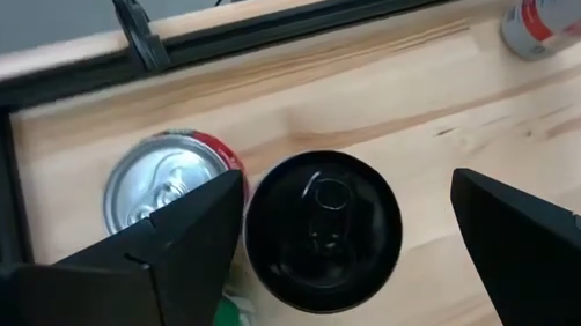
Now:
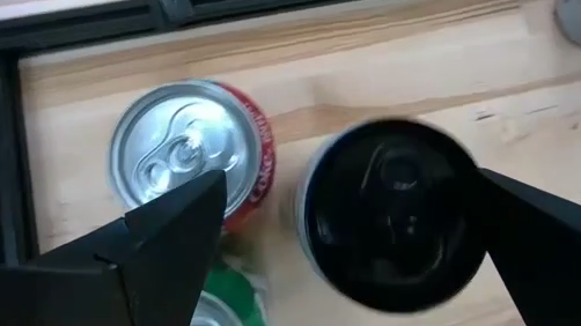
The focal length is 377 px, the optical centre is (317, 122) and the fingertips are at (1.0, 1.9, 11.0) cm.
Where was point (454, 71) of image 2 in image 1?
[413, 92]
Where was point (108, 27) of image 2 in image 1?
[92, 78]
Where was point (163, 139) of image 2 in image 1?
[150, 187]
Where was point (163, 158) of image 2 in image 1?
[150, 204]
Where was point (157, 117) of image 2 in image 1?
[144, 167]
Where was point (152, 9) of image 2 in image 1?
[132, 59]
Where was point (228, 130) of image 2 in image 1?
[204, 174]
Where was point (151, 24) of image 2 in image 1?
[132, 73]
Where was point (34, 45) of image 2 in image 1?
[24, 101]
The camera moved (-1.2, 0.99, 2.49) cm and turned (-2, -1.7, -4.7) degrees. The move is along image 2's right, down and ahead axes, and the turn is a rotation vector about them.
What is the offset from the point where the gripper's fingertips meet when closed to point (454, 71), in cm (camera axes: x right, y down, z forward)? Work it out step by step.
Match in image 1: (413, 92)
Lens distortion: small
Without the rotation = (413, 92) rotated by (2, 1.7, 4.7) degrees = (428, 87)
Parallax in x = 428 − 454 = -26 px
Pixels from centre = 428 − 317 = 111 px
Depth = (focal length × move right − pixels from centre × move ahead) / parallax = (377 × (-1.2) − 111 × 2.49) / (-26) = (-452.4 − 276.39) / (-26) = -728.79 / (-26) = 28.0 cm
Right of the camera = (x − centre x) × depth / focal length = (454 − 317) × 28.0 / 377 = 10.2 cm
Down from the camera = (y − centre y) × depth / focal length = (71 − 122) × 28.0 / 377 = -3.8 cm
From the fingertips = (right, down, depth) − fingertips = (10.2, -3.8, 28.0) − (1.0, 1.9, 11.0) = (9.2, -5.7, 17.0) cm
Between the fingers? no
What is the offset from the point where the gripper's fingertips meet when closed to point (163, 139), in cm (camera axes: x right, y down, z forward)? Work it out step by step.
Match in image 1: (150, 187)
Lens distortion: small
Without the rotation = (150, 187) rotated by (2, 1.7, 4.7) degrees = (160, 160)
Parallax in y = 160 − 139 = 21 px
Pixels from centre = 160 − 122 = 38 px
Depth = (focal length × move down − pixels from centre × move ahead) / parallax = (377 × 0.99 − 38 × 2.49) / 21 = (373.23 − 94.62) / 21 = 278.61 / 21 = 13.3 cm
Right of the camera = (x − centre x) × depth / focal length = (163 − 317) × 13.3 / 377 = -5.4 cm
Down from the camera = (y − centre y) × depth / focal length = (139 − 122) × 13.3 / 377 = 0.6 cm
From the fingertips = (right, down, depth) − fingertips = (-5.4, 0.6, 13.3) − (1.0, 1.9, 11.0) = (-6.4, -1.3, 2.3) cm
Between the fingers? no
